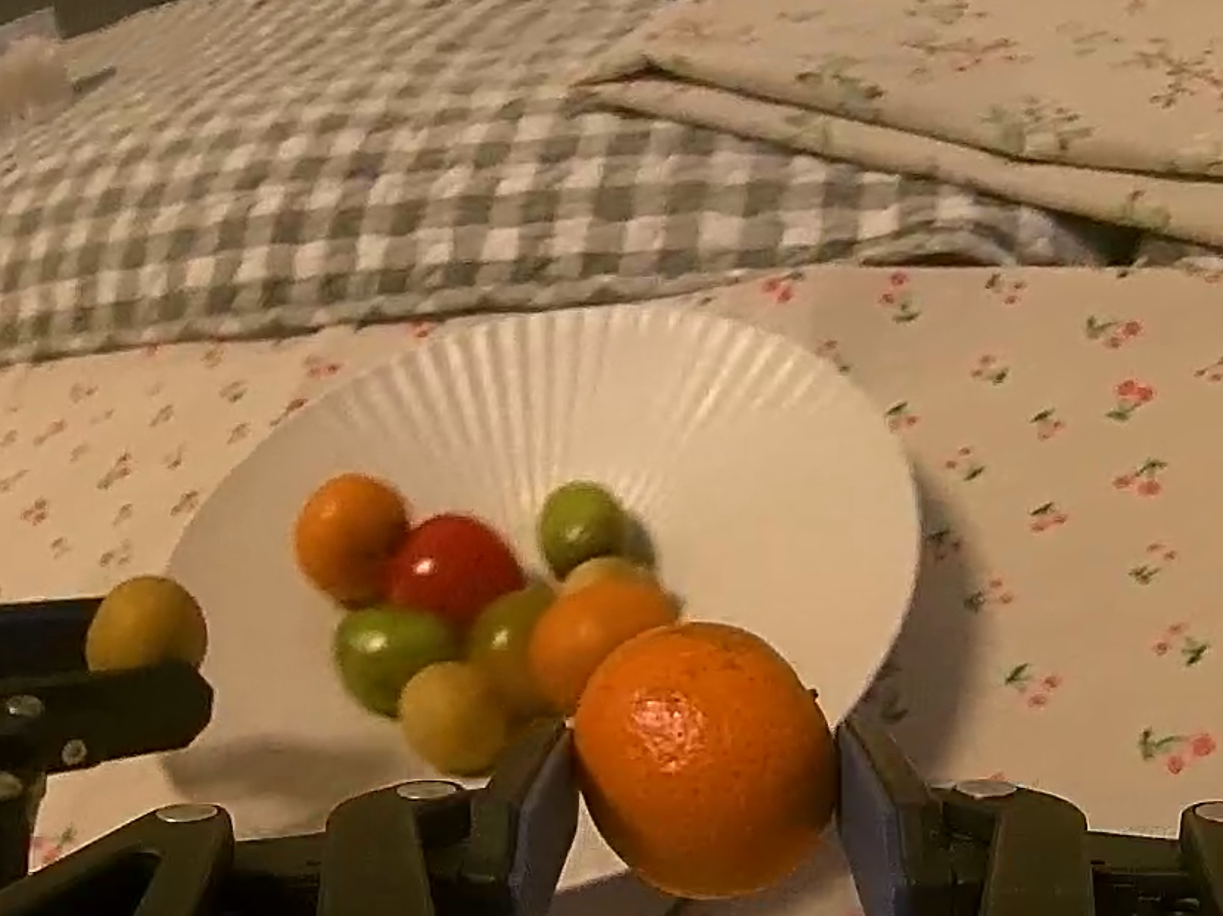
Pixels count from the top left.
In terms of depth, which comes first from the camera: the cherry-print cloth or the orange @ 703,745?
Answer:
the orange
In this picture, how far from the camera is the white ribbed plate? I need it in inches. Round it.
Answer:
around 12 inches
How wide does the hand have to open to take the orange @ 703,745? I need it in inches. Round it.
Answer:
around 1 inch
